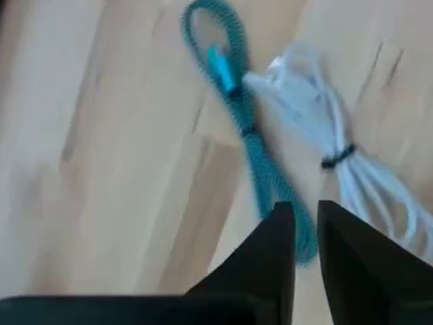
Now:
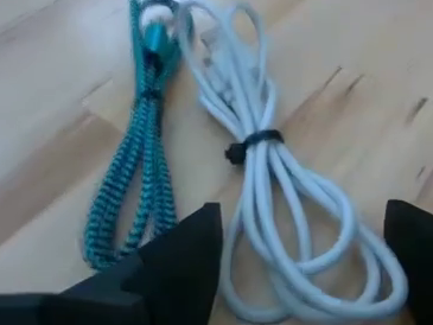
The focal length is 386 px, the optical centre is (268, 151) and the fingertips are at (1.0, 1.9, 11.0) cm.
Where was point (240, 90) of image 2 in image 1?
[312, 123]
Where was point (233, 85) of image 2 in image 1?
[305, 118]
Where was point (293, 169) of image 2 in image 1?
[371, 172]
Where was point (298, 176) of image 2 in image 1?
[375, 178]
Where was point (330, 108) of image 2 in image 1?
[383, 90]
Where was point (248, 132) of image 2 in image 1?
[331, 153]
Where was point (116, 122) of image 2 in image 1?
[230, 143]
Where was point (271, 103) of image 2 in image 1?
[338, 119]
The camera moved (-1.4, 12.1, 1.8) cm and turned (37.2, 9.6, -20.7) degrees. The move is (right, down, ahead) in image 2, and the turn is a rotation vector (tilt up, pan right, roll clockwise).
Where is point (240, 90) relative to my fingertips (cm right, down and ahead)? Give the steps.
In image 1: (312, 123)
Lens distortion: small
With the camera's turn undone = (312, 123) rotated by (-37.2, -9.6, 20.7) degrees = (204, 405)
Disparity in y = 405 - 90 = 315 px
Pixels from centre = 405 - 151 = 254 px
Depth = (focal length · move down - pixels from centre · move ahead) / disparity = (386 · 12.1 - 254 · 1.8) / 315 = (4670.6 - 457.2) / 315 = 4213.4 / 315 = 13.4 cm
Right of the camera = (x - centre x) · depth / focal length = (240 - 268) · 13.4 / 386 = -1.0 cm
Down from the camera = (y - centre y) · depth / focal length = (90 - 151) · 13.4 / 386 = -2.1 cm
From the fingertips = (right, down, depth) - fingertips = (-1.0, -2.1, 13.4) - (1.0, 1.9, 11.0) = (-2.0, -4.0, 2.4) cm
If I closed now, would that point be between the fingertips? no
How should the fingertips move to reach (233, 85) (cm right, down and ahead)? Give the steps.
In image 1: (305, 118)
Lens distortion: small
With the camera's turn undone = (305, 118) rotated by (-37.2, -9.6, 20.7) degrees = (199, 395)
Disparity in y = 395 - 85 = 310 px
Pixels from centre = 395 - 151 = 244 px
Depth = (focal length · move down - pixels from centre · move ahead) / disparity = (386 · 12.1 - 244 · 1.8) / 310 = (4670.6 - 439.2) / 310 = 4231.4 / 310 = 13.6 cm
Right of the camera = (x - centre x) · depth / focal length = (233 - 268) · 13.6 / 386 = -1.2 cm
Down from the camera = (y - centre y) · depth / focal length = (85 - 151) · 13.6 / 386 = -2.3 cm
From the fingertips = (right, down, depth) - fingertips = (-1.2, -2.3, 13.6) - (1.0, 1.9, 11.0) = (-2.2, -4.2, 2.6) cm
If I closed now, would that point be between the fingertips? no
